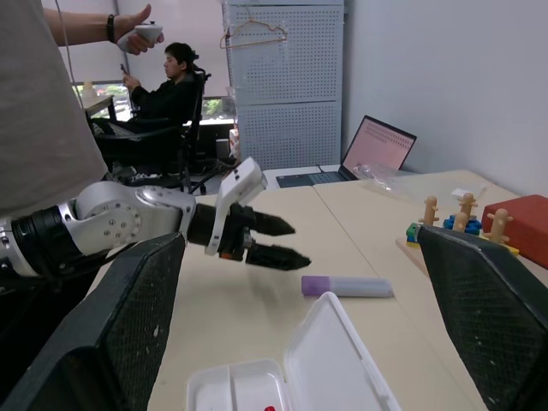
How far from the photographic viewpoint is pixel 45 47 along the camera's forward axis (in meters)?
0.603

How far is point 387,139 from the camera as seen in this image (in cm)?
104.9

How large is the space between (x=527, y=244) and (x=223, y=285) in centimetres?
44.2

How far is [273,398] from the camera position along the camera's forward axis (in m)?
0.300

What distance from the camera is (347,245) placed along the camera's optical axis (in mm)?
549

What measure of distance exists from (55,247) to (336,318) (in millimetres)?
261

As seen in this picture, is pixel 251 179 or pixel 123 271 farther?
pixel 251 179

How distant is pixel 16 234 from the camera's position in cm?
29.7

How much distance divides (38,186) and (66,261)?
0.388m

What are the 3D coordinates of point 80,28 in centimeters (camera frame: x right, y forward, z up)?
(-42.8, 74.4, 40.4)

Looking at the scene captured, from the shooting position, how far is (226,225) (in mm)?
376

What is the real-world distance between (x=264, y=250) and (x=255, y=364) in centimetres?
12.5

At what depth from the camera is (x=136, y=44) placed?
79.6cm

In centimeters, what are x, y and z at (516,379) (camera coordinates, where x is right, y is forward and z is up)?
(4.6, 6.2, -3.2)

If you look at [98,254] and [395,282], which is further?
[395,282]

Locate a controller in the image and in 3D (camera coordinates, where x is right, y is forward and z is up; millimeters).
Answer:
(149, 29), at (-286, 785, 423)

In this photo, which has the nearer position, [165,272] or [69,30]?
[165,272]

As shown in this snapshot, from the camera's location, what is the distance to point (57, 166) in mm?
642
